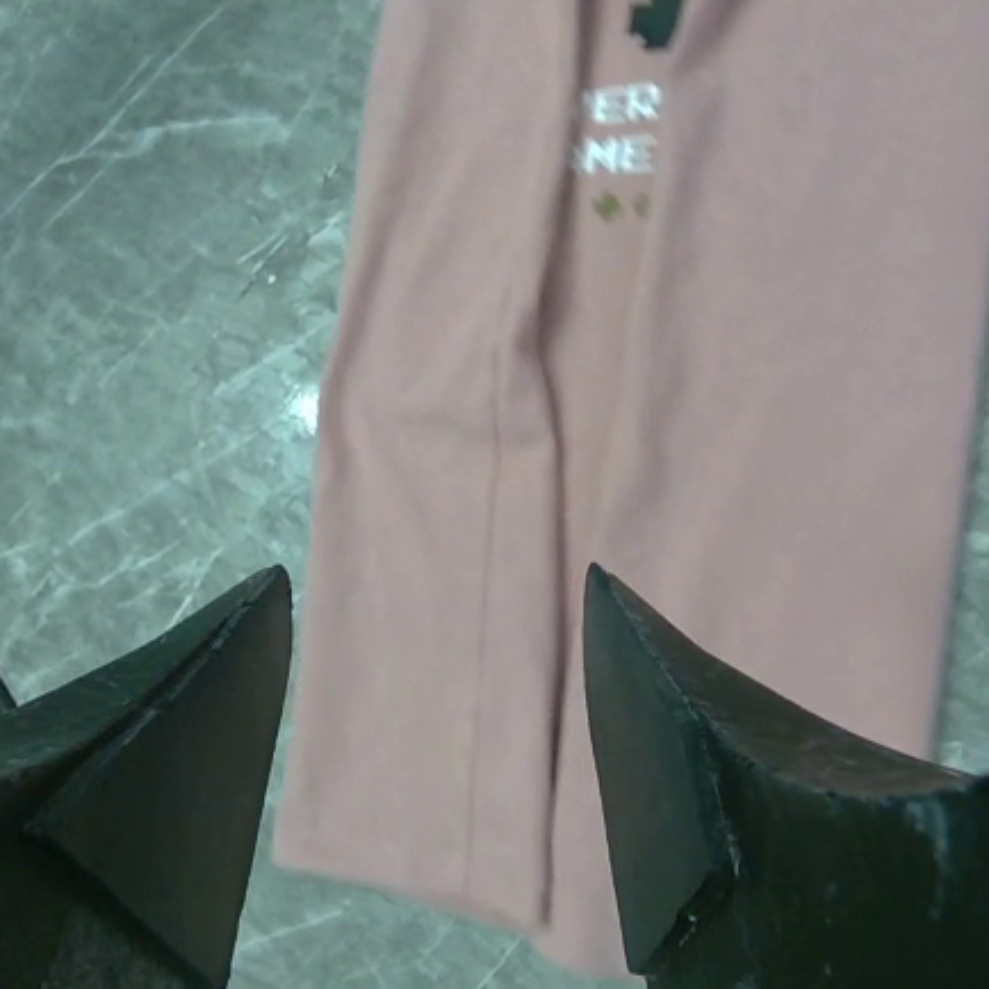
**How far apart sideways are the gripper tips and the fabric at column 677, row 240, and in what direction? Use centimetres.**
For the fabric at column 677, row 240: 8.2 cm right.

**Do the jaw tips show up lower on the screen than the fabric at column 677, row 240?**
Yes.

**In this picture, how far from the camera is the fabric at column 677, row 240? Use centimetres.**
Its depth is about 32.9 cm.

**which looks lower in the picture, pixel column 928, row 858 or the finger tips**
In the picture, pixel column 928, row 858 appears lower than the finger tips.

